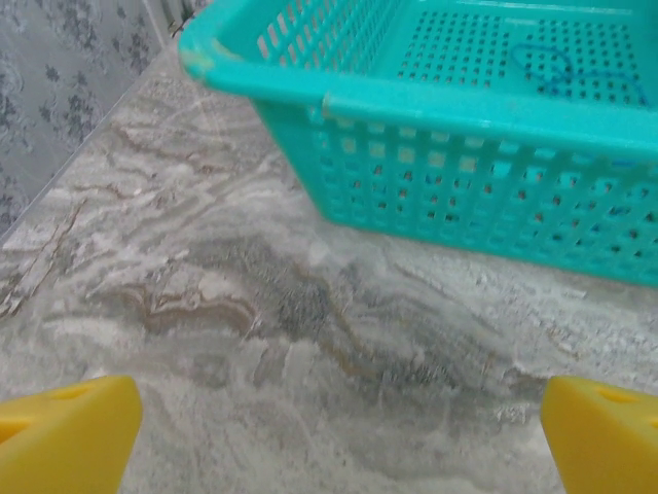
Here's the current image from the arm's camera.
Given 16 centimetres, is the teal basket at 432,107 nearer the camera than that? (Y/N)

Y.

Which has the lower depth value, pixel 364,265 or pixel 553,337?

pixel 553,337

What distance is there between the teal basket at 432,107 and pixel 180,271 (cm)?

15.5

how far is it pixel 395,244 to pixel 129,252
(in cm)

14.4

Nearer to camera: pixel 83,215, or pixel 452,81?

pixel 83,215

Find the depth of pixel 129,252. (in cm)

21.8

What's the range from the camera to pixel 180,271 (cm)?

20.8

